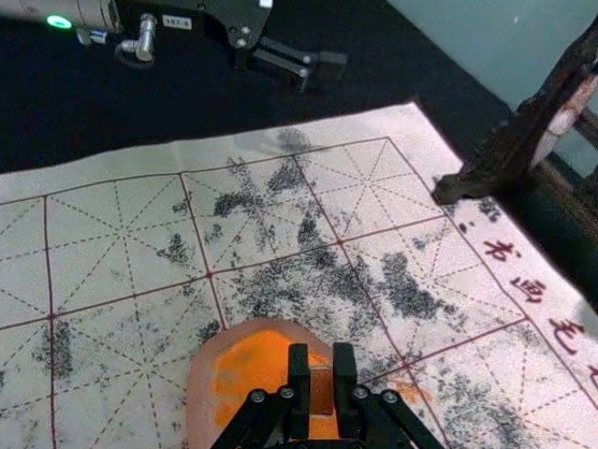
Estimate how far from the lens the small block near (323, 395) is. A rough figure will do. Spell it out.
=> six inches
Please report the distance between the lens and pixel (104, 403). A rough figure will do. Spell it out.
=> nine inches
pixel (594, 193) further than 6 inches from cam
=> yep
Does pixel (346, 303) fall at a range of less than 18 inches from the camera?
=> yep
how far apart the small block near (323, 395) and the ink dish near (208, 393)
A rough figure will do. Spell it out.
=> four inches
Any idea how far pixel (409, 327) is from pixel (104, 403)? A rough figure will do. Spell it out.
=> seven inches
So how much further back is pixel (409, 327) than the ink dish near (208, 393), then? A rough figure will do. Spell it out.
=> two inches
How far are pixel (170, 402) and pixel (93, 165) from each other? A rough figure will do. Spell it out.
=> eight inches
